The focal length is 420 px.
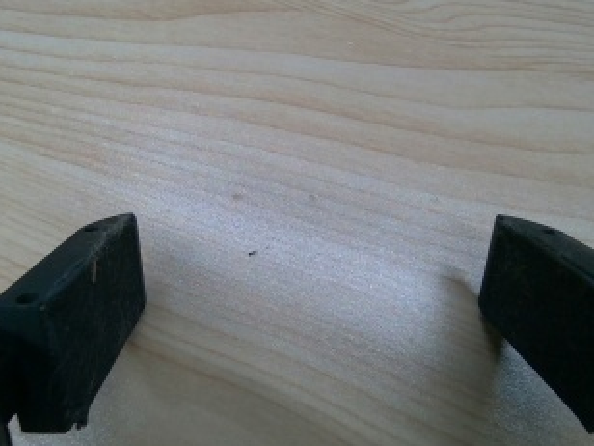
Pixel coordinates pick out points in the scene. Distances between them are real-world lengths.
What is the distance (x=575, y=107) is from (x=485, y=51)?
3.3cm

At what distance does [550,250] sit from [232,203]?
73mm

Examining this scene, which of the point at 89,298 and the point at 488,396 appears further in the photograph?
the point at 488,396

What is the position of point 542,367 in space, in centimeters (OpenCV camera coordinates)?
(4.3, 2.6, 7.6)

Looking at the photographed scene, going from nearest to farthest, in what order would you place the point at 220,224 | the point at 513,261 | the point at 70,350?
1. the point at 70,350
2. the point at 513,261
3. the point at 220,224

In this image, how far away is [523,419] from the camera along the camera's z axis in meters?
0.092

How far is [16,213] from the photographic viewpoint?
10.9cm

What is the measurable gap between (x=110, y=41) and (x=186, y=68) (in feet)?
0.099

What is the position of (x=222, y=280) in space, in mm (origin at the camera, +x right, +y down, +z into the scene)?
(-18, 14, 103)

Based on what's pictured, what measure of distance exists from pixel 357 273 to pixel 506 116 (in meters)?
0.071

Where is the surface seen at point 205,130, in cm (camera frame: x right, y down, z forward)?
(-2.7, -2.8, 12.4)

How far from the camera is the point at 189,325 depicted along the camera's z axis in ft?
0.319

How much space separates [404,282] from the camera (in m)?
0.105

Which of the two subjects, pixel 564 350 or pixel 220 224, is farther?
pixel 220 224

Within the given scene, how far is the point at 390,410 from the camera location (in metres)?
0.091

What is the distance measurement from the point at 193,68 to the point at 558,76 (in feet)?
0.388

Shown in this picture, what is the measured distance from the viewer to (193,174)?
0.116 m

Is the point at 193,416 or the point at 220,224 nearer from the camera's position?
the point at 193,416

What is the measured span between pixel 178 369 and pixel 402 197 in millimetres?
72

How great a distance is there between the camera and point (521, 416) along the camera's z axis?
3.62 inches

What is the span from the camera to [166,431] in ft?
0.285

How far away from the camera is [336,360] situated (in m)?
0.095

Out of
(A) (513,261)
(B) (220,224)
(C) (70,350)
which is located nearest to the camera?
(C) (70,350)
